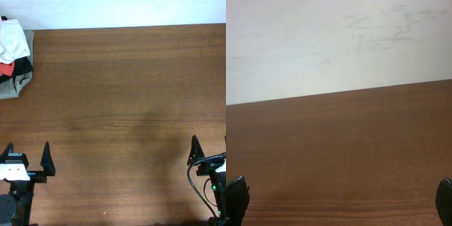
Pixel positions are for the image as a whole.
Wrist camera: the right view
Q: Camera-to-surface at (347,104) range? Report lengths in m. No need to be exact.
A: 0.55 m
Q: Find the distance between the surface at (312,110) and the camera. Report lengths in m. No need to be exact.
A: 0.55 m
Q: From the camera's point of view, is the surface at (389,177) or the surface at (346,161) farther away?
A: the surface at (346,161)
Q: How far is the surface at (425,164) from me, looking through this camera? Report lengths in m. No need to be exact.
A: 0.32 m
